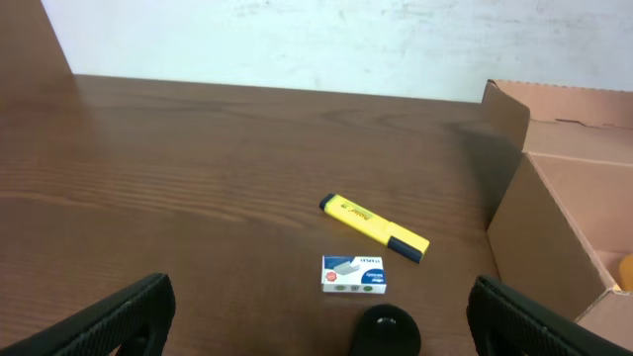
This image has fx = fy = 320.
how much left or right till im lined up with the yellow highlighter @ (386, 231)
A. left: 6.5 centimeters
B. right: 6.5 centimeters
B.
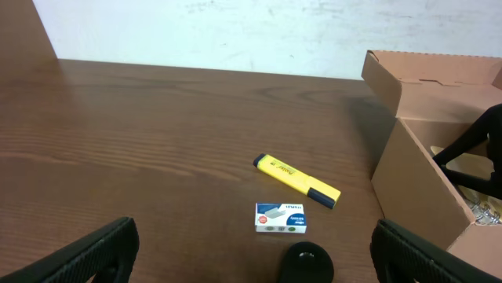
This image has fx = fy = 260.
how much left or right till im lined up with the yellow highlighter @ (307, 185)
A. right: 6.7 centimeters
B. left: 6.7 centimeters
A.
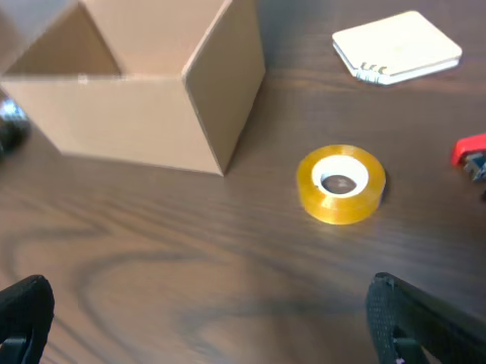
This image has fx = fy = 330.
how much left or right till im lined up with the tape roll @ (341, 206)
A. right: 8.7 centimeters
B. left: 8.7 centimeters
A.
